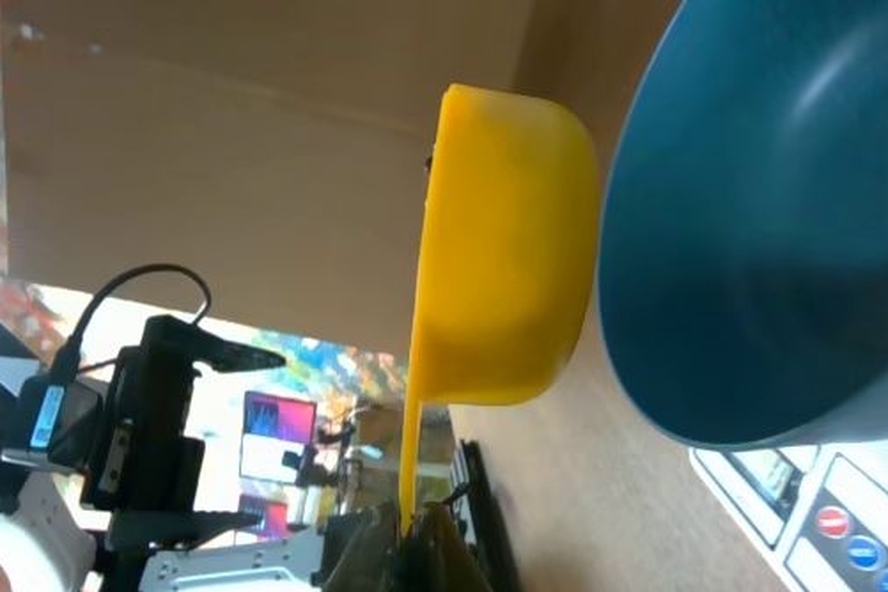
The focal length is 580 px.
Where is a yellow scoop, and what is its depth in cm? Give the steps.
Position in the image: (511, 231)
Edge pixels: (415, 305), (580, 325)
Apparent size = sqrt((580 - 415)^2 + (325 - 305)^2) = 166 px
Physical size: about 3.1 cm
Depth = focal length * physical size / apparent size = 580 * 3.1 / 166 = 10.8 cm
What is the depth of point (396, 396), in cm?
307.6
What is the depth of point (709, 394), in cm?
19.8
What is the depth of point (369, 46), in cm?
87.6
